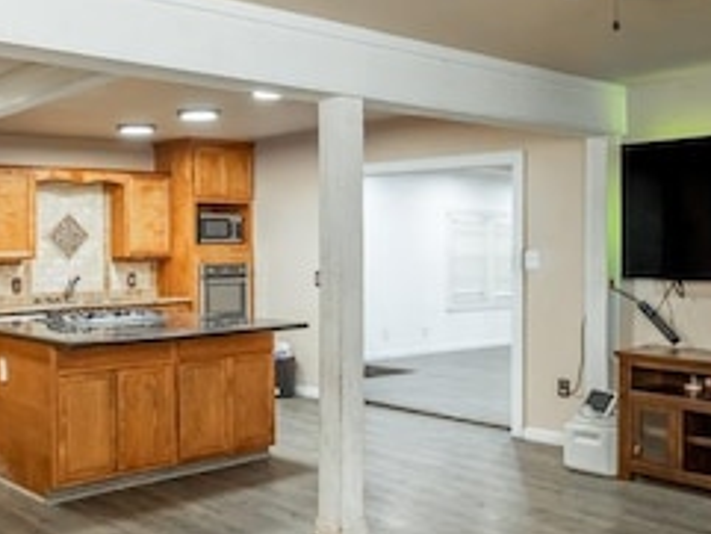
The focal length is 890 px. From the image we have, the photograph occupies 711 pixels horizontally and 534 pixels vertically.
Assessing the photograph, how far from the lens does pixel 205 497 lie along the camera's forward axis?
4974 mm

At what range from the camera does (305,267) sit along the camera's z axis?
824cm

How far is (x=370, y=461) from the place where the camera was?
227 inches

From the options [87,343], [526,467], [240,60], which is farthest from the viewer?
[526,467]

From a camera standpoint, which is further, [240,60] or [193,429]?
[193,429]

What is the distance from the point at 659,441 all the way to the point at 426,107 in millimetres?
2385

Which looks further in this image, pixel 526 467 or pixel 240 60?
pixel 526 467

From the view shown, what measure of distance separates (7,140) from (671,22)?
5.74 m

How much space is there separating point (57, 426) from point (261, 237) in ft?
13.6

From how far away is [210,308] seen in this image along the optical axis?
27.4 feet

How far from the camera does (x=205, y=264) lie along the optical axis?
8.36m

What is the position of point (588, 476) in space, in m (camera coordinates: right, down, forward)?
(1.40, 1.27, 5.51)

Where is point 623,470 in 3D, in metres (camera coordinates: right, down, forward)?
(1.58, 1.22, 5.43)

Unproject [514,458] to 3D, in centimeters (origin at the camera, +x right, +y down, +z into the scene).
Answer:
(103, 126, 591)

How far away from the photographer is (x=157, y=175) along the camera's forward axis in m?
8.27

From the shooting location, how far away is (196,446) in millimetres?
5409

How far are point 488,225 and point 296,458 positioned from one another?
673 cm

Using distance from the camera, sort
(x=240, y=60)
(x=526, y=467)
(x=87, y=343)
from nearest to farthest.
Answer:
(x=240, y=60)
(x=87, y=343)
(x=526, y=467)

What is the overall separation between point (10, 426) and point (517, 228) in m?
3.69

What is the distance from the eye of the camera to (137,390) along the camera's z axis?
511cm

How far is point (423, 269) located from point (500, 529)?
22.3 feet

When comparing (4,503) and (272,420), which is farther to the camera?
(272,420)

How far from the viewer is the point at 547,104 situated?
17.7 feet
